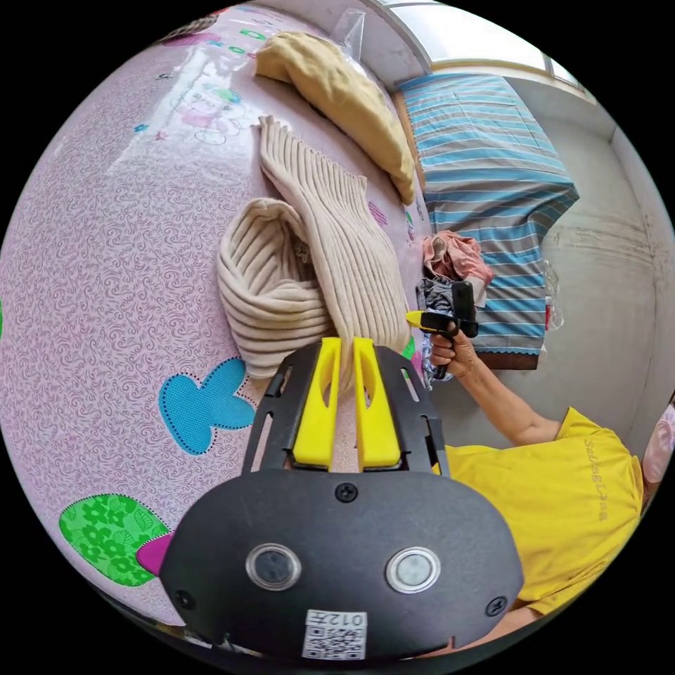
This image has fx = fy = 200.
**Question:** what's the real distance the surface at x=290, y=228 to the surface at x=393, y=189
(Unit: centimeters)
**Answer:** Best guess: 56.3cm.

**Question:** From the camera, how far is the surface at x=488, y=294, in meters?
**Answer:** 0.963m, roughly.

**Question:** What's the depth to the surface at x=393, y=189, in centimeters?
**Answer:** Somewhere near 53.2cm.

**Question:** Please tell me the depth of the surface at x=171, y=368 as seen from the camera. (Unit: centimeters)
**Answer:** It's roughly 12.6cm from the lens.

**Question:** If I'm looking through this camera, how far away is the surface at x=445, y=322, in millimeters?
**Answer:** The depth is 320mm.

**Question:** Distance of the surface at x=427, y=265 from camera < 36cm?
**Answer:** No

